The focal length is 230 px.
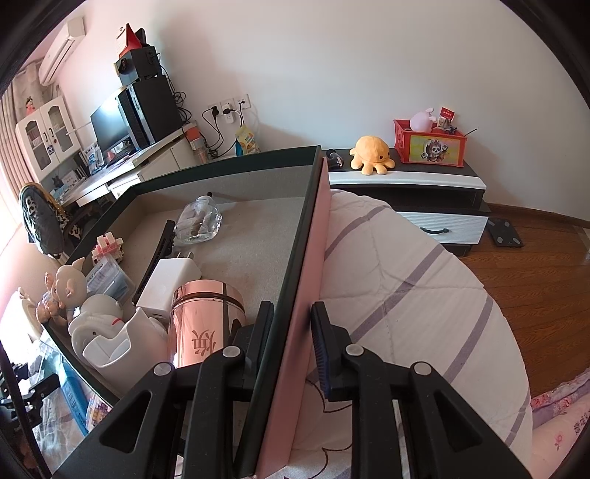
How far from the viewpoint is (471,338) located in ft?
0.323

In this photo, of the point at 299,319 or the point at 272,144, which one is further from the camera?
the point at 272,144

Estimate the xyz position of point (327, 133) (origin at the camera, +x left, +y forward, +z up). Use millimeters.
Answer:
(-191, 1071, 627)

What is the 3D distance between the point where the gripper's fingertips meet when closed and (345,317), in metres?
0.033

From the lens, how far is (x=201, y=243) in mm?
215

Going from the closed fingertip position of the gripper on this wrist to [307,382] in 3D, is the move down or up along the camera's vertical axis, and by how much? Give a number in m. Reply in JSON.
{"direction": "down", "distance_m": 0.035}

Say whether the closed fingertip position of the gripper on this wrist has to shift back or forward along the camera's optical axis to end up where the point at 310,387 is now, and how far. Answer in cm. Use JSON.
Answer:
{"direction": "back", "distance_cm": 2.1}

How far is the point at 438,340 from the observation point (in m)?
0.106

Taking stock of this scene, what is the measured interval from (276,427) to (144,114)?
1264mm

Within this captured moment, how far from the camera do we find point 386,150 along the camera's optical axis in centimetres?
83.0

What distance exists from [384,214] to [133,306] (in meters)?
0.244

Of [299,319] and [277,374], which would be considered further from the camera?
[299,319]

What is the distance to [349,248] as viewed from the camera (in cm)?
17.1

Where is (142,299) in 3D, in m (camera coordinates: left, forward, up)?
(0.116, 0.148, -0.037)

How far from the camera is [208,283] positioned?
0.118 meters

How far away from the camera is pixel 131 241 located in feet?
0.843

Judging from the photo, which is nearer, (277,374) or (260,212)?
(277,374)

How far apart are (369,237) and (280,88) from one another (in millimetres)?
1118

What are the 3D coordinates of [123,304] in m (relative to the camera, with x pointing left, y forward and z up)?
(0.161, 0.171, -0.050)

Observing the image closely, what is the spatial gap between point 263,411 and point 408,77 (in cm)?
125.8

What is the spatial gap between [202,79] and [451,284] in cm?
139.7

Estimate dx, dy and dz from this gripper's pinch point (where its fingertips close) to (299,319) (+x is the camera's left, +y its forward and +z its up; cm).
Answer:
(-0.2, -3.4, 0.8)

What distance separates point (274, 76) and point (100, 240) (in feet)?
3.671

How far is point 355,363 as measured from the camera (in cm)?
7.0

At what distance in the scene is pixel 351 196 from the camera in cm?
22.8

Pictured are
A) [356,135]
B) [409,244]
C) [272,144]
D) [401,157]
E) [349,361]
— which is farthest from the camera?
[272,144]

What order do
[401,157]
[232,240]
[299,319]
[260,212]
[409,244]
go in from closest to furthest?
[299,319]
[409,244]
[232,240]
[260,212]
[401,157]
